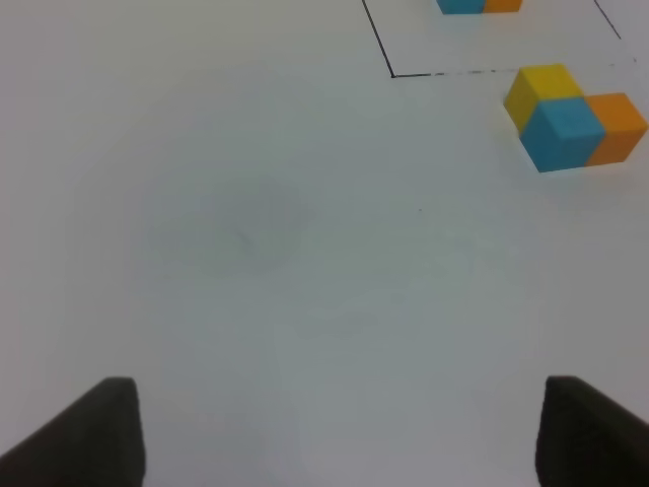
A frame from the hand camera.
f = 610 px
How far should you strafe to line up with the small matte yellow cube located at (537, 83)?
6.4 inches to the right

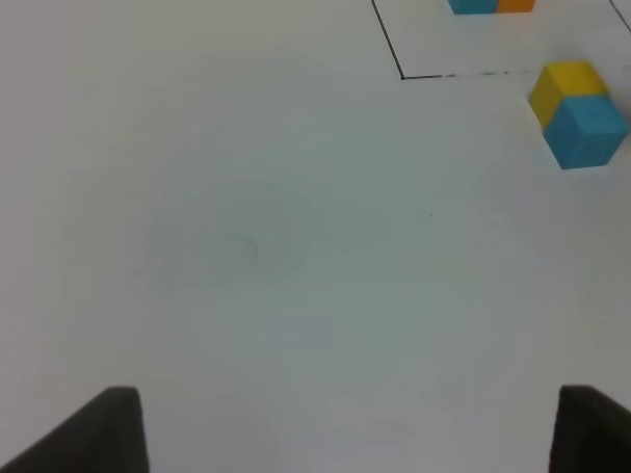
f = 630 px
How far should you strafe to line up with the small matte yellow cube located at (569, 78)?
7.0 inches to the right

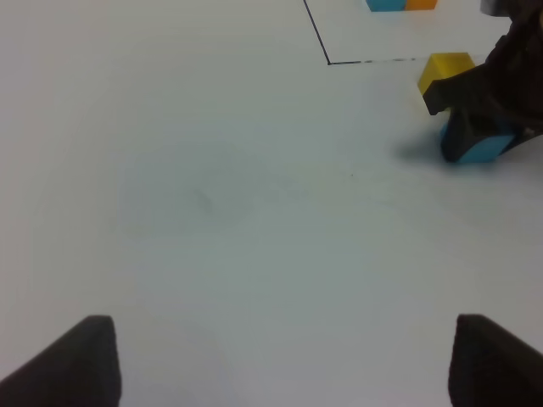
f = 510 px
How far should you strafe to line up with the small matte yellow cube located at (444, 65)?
6.2 inches to the right

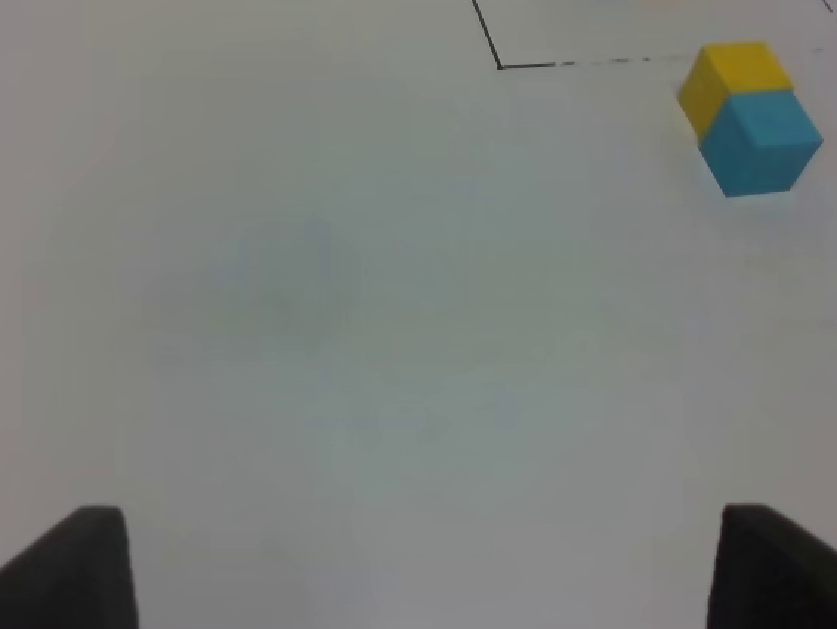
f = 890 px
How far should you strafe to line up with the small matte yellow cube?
7.1 inches to the right

